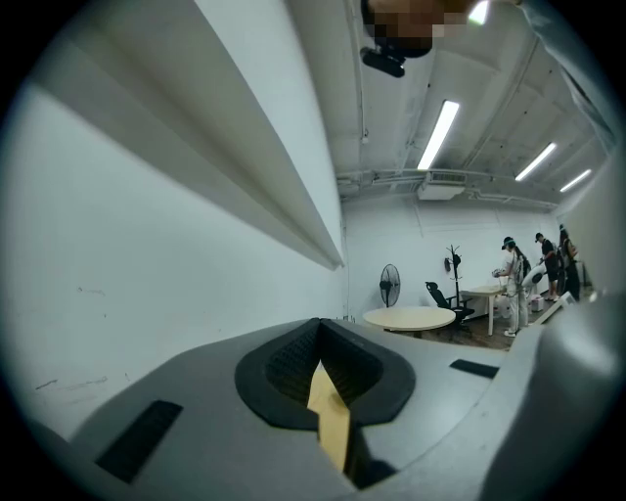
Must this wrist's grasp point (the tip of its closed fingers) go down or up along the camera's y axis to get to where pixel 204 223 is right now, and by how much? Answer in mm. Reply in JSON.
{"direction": "up", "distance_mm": 107}

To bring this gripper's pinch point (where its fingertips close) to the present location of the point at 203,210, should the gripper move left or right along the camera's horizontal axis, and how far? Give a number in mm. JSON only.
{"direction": "left", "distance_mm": 250}

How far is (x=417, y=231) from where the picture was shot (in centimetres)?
285.1

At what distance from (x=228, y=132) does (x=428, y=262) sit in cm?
356.1

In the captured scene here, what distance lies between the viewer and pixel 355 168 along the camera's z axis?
7.805 ft

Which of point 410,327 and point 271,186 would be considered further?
point 410,327

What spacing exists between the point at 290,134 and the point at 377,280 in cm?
298.1

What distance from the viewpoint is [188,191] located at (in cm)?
23.0

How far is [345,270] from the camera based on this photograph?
3.03m

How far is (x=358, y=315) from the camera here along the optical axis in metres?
2.75

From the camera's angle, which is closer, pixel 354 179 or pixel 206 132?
pixel 206 132

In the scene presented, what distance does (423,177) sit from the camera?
2.48 m

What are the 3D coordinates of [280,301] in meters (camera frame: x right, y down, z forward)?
(-0.147, 0.227, 0.593)

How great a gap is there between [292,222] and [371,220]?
9.178ft

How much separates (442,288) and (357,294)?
6.016 ft

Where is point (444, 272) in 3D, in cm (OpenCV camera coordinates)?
(272.4, 51.2, 249.9)

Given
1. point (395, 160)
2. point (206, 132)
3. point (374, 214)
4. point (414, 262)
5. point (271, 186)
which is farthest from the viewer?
point (374, 214)

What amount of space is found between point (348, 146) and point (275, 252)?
2142 millimetres

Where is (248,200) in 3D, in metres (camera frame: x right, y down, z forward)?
(-0.208, -0.152, 0.428)

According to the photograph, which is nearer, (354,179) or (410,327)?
(410,327)

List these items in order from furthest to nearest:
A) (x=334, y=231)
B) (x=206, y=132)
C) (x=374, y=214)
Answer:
(x=374, y=214) > (x=334, y=231) > (x=206, y=132)

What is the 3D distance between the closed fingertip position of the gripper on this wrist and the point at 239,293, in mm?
345

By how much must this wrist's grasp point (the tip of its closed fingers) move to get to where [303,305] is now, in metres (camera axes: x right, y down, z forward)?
(-0.079, 0.303, 0.766)

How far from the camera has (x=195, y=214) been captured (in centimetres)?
25.0

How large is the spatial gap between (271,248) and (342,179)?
8.479 feet

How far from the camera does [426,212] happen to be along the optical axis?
287.8cm

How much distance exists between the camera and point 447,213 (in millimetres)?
2740
